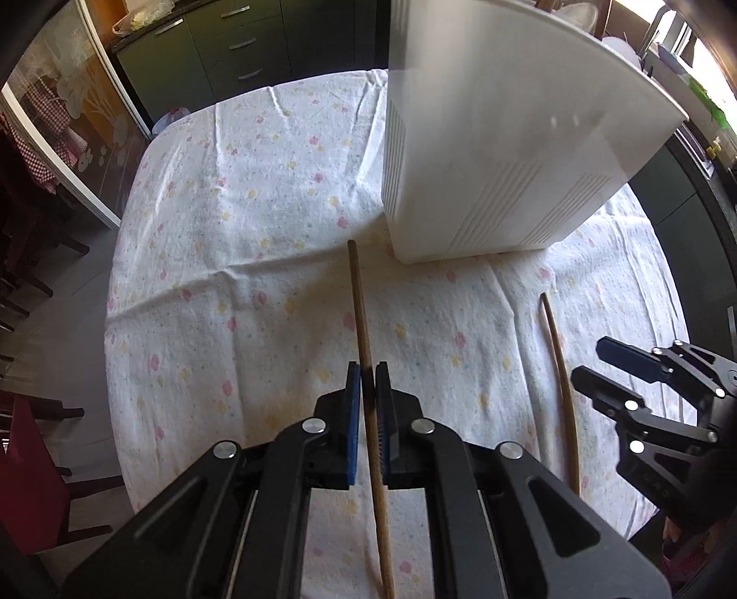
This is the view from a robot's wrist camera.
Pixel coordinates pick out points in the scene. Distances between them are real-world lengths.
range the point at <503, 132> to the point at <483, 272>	11.7 centimetres
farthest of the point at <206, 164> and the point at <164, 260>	the point at <206, 164>
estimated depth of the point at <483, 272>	18.1 centimetres
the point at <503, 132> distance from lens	7.5 centimetres
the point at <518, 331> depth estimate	16.7 centimetres
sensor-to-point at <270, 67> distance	115.0 centimetres
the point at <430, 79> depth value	6.2 centimetres
